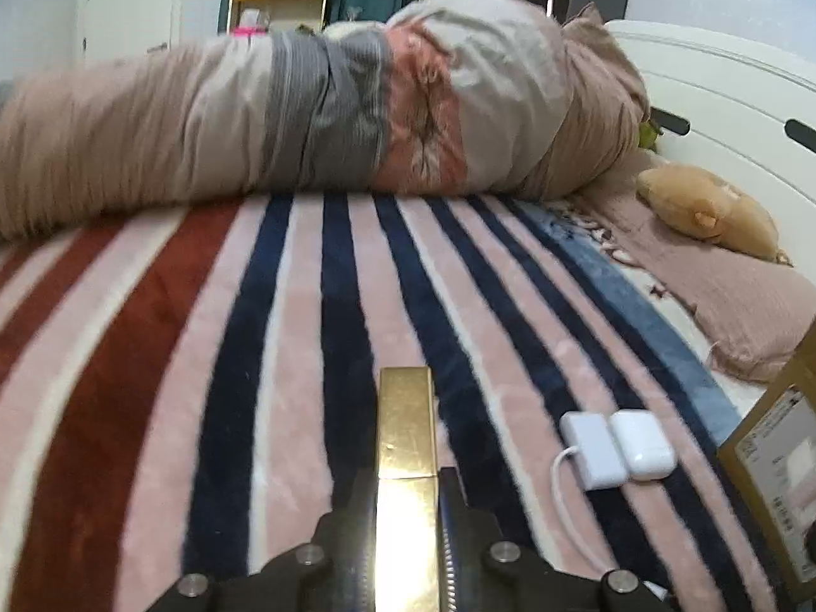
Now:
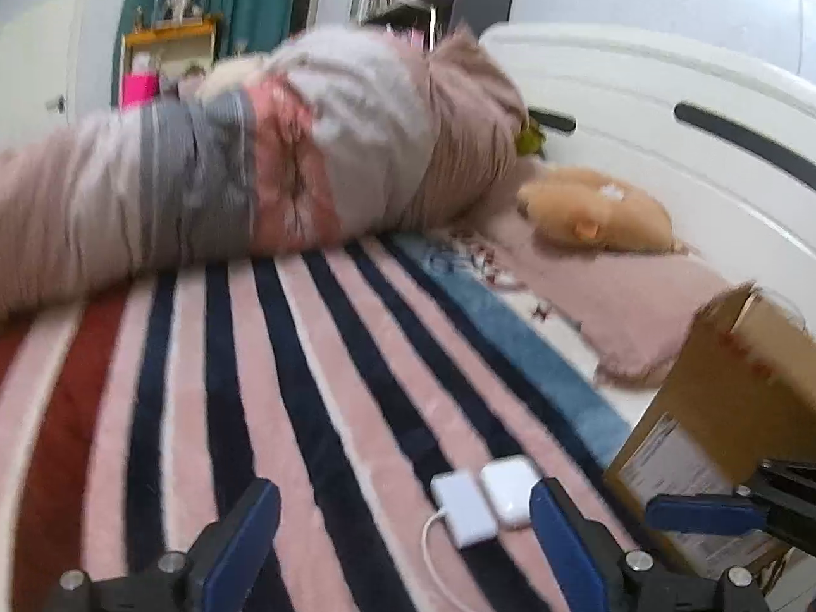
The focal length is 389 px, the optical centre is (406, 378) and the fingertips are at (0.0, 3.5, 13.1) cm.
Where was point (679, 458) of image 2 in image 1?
[801, 432]
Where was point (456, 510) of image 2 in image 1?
[588, 448]
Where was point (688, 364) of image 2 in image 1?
out of view
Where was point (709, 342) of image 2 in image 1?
out of view
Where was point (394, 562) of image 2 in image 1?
[520, 494]
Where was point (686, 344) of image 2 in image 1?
out of view
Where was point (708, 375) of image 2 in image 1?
out of view
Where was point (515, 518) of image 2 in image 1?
[644, 469]
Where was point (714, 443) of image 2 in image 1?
out of view
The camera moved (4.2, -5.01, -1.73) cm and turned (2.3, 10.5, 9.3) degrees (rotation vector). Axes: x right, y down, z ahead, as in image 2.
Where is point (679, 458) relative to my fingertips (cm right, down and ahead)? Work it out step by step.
Same point in image 1: (801, 432)
Lens distortion: too large to triangulate
Depth ≈ 21.2 cm
Right of the camera ≈ 18.5 cm
Down from the camera ≈ 5.4 cm
Offset = (right, down, depth) - fingertips = (18.5, 5.4, 21.2) - (0.0, 3.5, 13.1) = (18.5, 1.9, 8.1) cm
Would closing now pinch that exact spot? no
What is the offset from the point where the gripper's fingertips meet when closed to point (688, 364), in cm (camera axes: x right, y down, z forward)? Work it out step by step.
Same point in image 1: out of view, so can't triangulate
Depth ≈ 18.9 cm
Right of the camera ≈ 17.0 cm
Down from the camera ≈ -0.9 cm
Offset = (right, down, depth) - fingertips = (17.0, -0.9, 18.9) - (0.0, 3.5, 13.1) = (17.0, -4.4, 5.8) cm
Would closing now pinch that exact spot? no
